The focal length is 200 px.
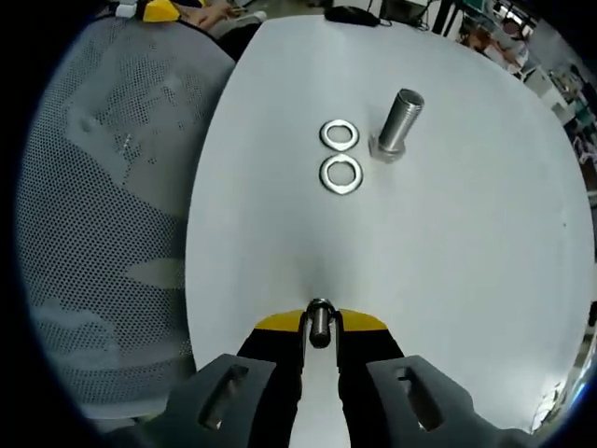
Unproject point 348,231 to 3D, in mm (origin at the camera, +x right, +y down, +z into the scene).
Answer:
(27, 5, 148)

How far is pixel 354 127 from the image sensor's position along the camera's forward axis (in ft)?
0.547

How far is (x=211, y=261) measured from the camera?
0.148 meters

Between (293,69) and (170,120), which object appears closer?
(170,120)

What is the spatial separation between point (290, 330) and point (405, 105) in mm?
142

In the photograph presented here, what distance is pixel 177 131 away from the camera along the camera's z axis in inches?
6.69

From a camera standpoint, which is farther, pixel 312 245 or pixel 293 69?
pixel 293 69

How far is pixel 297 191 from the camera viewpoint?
0.513 feet

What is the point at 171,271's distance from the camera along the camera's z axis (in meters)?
0.158

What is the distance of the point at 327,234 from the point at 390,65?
0.251m

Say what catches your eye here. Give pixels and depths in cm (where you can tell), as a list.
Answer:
- steel threaded stud [399,121]: 11.5 cm
- small metal bolt [320,320]
- white table [448,261]: 13.9 cm
- grey mesh chair [103,233]

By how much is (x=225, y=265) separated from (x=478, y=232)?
0.231 meters

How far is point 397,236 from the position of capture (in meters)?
0.146

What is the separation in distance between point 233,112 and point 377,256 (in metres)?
0.204

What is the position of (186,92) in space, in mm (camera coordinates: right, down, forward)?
(-156, -162, 164)

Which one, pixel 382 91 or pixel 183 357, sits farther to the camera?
pixel 382 91

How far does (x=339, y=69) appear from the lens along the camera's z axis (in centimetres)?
19.0

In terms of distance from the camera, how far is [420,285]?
0.137 meters
